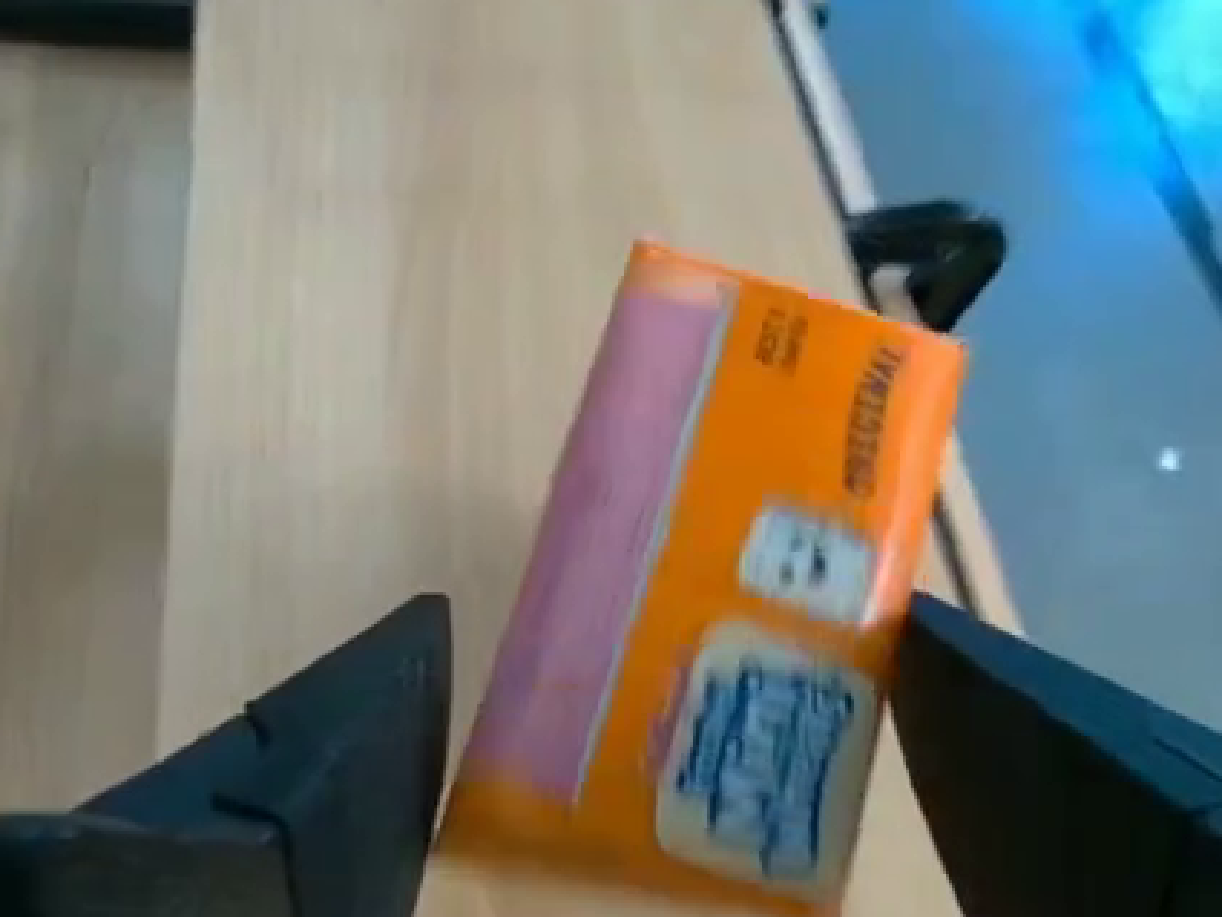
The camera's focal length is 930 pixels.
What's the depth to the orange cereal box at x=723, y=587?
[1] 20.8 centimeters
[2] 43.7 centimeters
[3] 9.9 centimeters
3
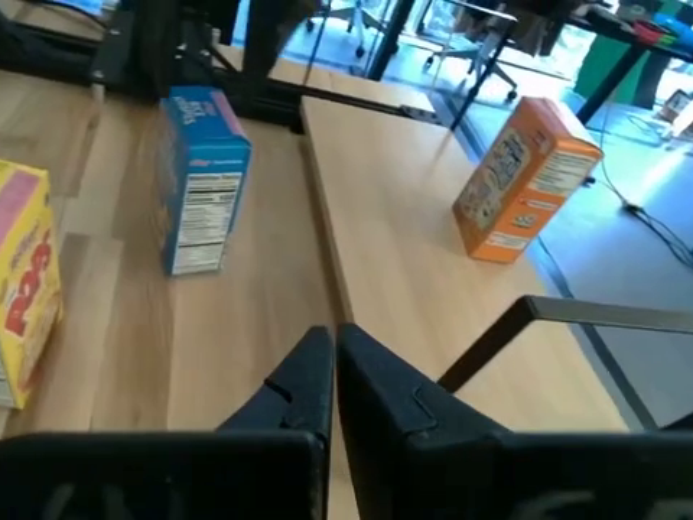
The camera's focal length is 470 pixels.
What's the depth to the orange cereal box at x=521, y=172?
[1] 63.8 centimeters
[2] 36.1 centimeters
2
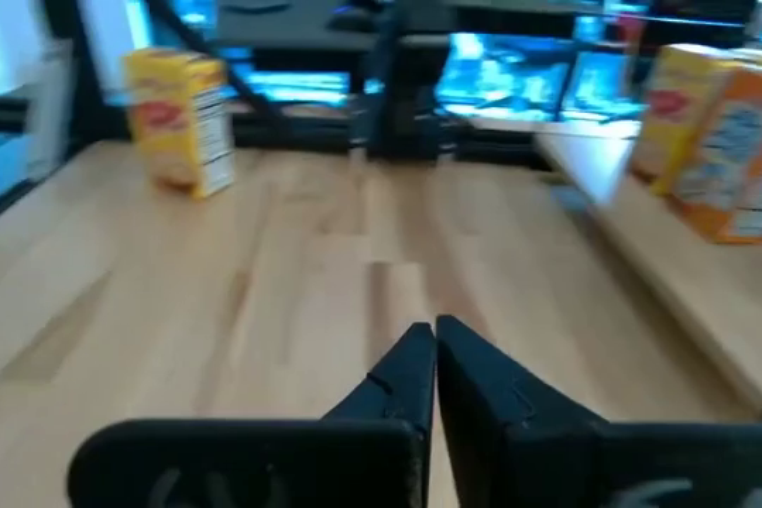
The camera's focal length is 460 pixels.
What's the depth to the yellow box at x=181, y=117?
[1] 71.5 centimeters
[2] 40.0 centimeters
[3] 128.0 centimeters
2
